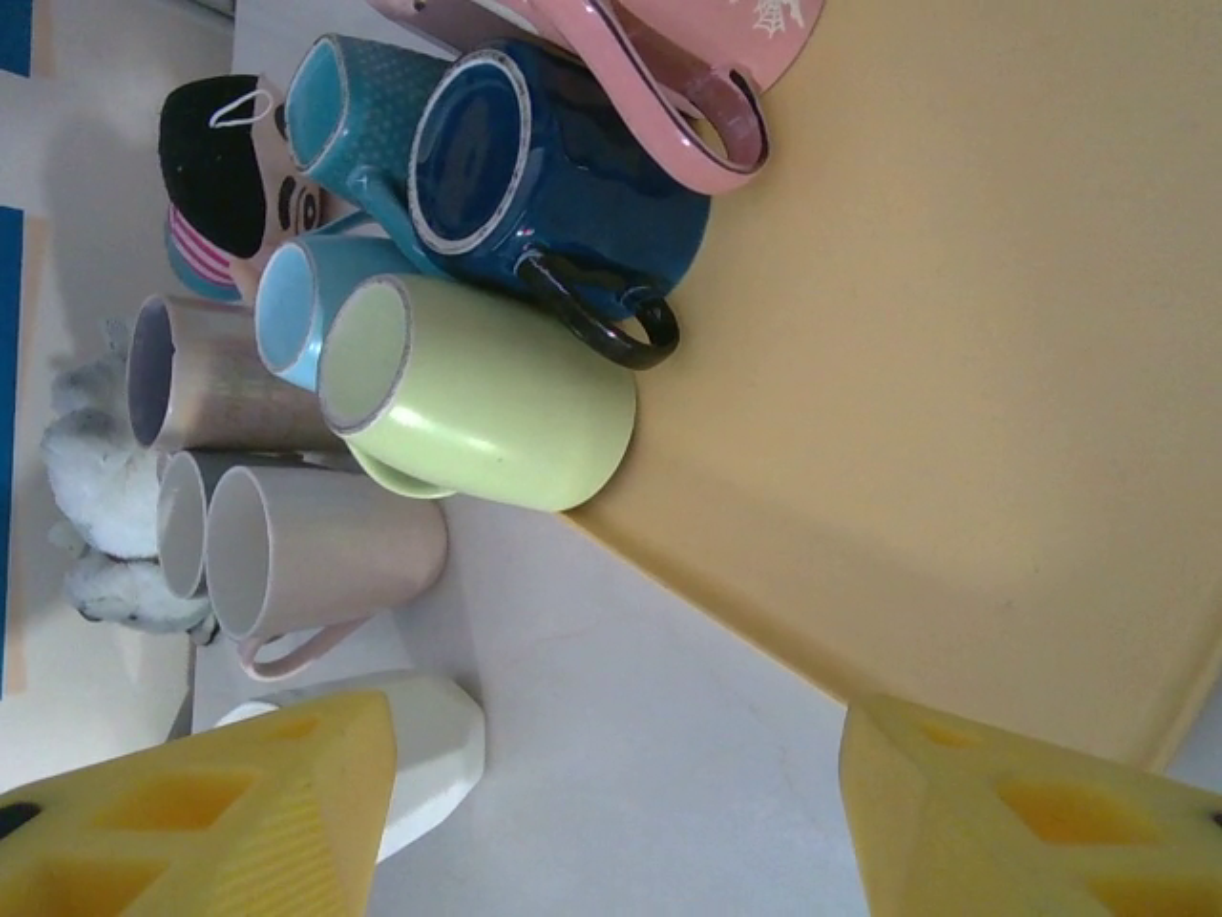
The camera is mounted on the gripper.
Question: Trimming the picture from its left side, which would disappear sooner: the pink mug at (669, 58) or the green mug at (455, 390)? Return JSON.
Answer: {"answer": "the green mug"}

Question: Which way should a wrist camera swing, right or left, to re-center its view from the pale mug at (312, 549) to the pink mug at (669, 58)? Return JSON.
Answer: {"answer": "right"}

Question: With scissors working up from the picture's bottom, which of the green mug at (455, 390) or the dark blue mug at (537, 199) do they reach first? Return JSON.
Answer: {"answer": "the green mug"}

Question: If you're looking at the dark blue mug at (537, 199) in the image and want to look at the pale mug at (312, 549) next, which way do you shift your gaze, left or right? Return JSON.
Answer: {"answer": "left"}

